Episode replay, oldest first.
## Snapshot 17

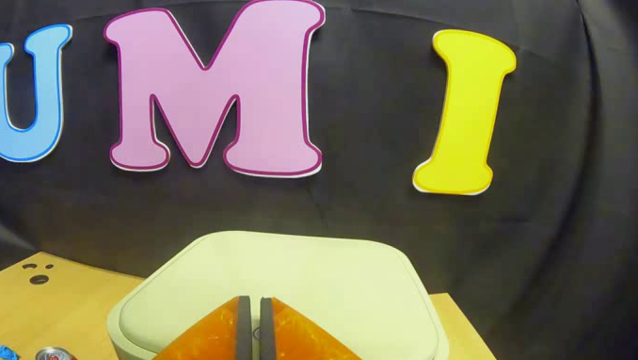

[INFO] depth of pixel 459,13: 37 cm.
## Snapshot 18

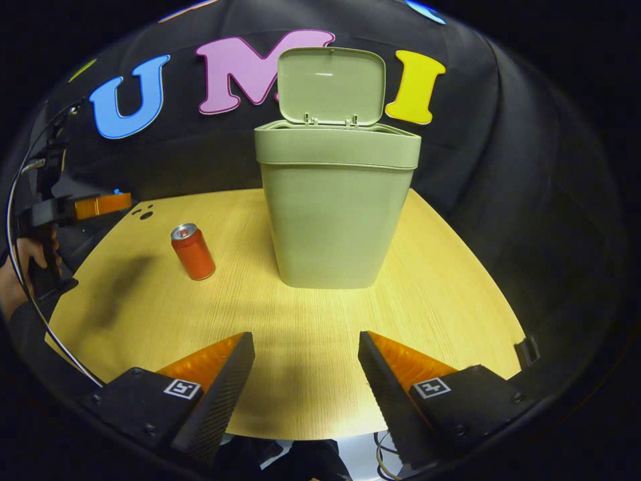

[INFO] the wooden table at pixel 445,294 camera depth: 36 cm.
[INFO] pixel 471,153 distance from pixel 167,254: 102 cm.
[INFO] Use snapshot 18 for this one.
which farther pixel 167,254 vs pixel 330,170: Pixel 167,254.
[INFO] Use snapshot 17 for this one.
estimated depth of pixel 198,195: 46 cm.
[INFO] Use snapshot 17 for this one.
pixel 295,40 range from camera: 37 cm.
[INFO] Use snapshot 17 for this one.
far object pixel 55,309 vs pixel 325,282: Pixel 55,309.
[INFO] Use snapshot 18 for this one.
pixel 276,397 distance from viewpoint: 21 cm.
